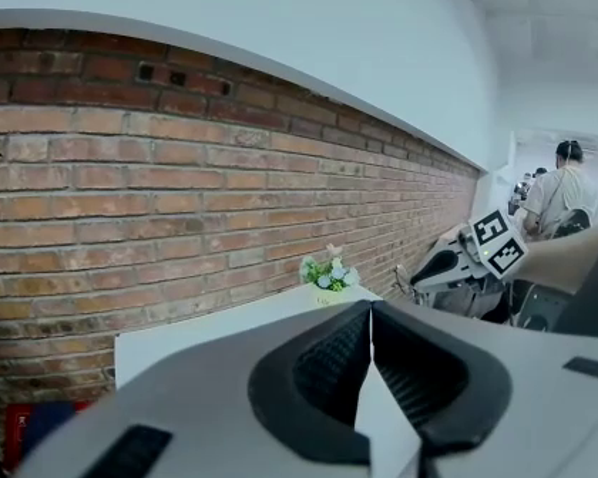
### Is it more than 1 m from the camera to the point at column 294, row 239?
no

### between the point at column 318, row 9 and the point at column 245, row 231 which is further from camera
point at column 245, row 231

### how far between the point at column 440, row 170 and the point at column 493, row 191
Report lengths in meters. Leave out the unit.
1.630

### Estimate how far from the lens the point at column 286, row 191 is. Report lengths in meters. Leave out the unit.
0.693

